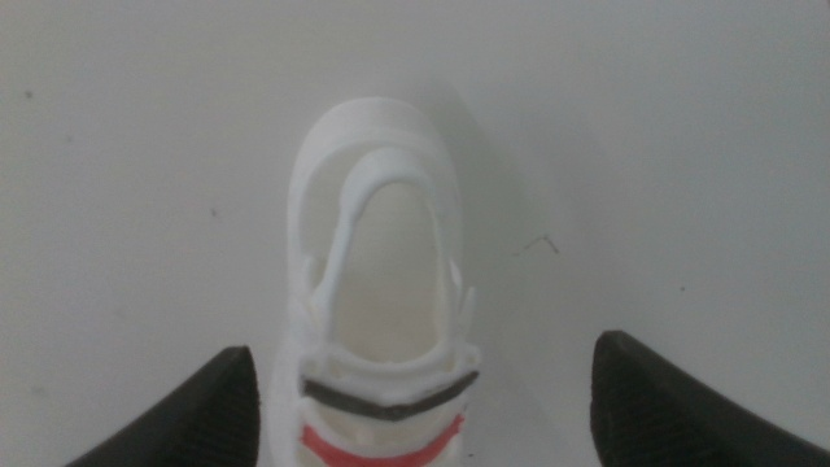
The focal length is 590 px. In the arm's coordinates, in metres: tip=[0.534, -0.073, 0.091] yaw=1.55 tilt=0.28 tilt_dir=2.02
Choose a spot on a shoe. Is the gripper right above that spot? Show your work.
Shoe: pixel (383, 311)
Going straight down, the gripper lands at: (393, 317)
Error right in the image: about -0.002 m
Error up in the image: about 0.000 m
Image right, in the arm's axes = (cos(yaw), sin(yaw)) = (cos(1.55), sin(1.55)) = (0.021, 1.000)
Image up, in the arm's axes = (-sin(yaw), cos(yaw)) = (-1.000, 0.021)
Move = error right * image right + error up * image up = -0.002 * (0.021, 1.000) + 0.000 * (-1.000, 0.021) = (0.000, -0.002) m
New position = tip + move = (0.534, -0.073) + (0.000, -0.002) = (0.534, -0.075) m
Length of the move = sqrt(0.000^2 + (-0.002)^2) = 0.002 m
Lined up (within 0.02 m)? 0.002 < 0.02, so yes
